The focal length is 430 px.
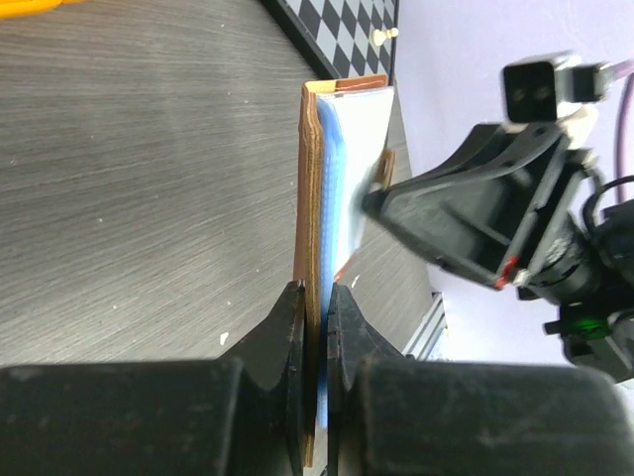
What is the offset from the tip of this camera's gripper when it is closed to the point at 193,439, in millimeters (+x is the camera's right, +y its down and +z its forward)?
(-8, -3, -116)

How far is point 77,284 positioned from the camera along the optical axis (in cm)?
24.2

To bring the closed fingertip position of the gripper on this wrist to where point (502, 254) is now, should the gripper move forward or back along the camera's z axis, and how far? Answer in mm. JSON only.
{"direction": "forward", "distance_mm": 85}

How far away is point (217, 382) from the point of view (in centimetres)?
3.7

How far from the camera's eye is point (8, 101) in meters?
0.219

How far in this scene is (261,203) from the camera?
15.28 inches

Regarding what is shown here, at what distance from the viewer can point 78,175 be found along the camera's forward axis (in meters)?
0.248

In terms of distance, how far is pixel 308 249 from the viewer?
108 millimetres

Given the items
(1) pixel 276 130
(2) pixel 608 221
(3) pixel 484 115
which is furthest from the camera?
(3) pixel 484 115

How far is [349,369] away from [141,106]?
0.888ft

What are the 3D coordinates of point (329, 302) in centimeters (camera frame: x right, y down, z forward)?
(0.3, 1.7, 10.9)

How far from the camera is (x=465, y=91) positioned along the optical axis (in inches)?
27.44

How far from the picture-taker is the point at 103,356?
25.2 centimetres

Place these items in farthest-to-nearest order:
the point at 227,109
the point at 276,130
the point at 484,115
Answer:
the point at 484,115 > the point at 276,130 > the point at 227,109

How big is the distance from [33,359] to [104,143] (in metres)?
0.129

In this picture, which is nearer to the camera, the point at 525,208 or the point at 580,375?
the point at 580,375

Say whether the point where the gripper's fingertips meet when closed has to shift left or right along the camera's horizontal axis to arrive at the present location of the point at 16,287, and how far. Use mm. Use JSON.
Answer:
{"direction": "left", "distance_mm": 151}

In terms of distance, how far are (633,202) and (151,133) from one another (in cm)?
32.8

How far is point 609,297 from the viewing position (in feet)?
0.985

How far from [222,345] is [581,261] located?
266 millimetres

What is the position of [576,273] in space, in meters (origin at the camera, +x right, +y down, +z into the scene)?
(0.177, 0.024, 0.288)

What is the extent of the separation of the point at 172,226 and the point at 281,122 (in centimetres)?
17.6

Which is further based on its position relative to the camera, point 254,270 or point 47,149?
point 254,270

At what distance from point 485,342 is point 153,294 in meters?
0.709

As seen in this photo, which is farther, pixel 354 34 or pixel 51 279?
pixel 354 34

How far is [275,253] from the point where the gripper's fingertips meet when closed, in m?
0.254

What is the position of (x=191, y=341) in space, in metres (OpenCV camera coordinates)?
(-0.090, 0.075, 0.308)
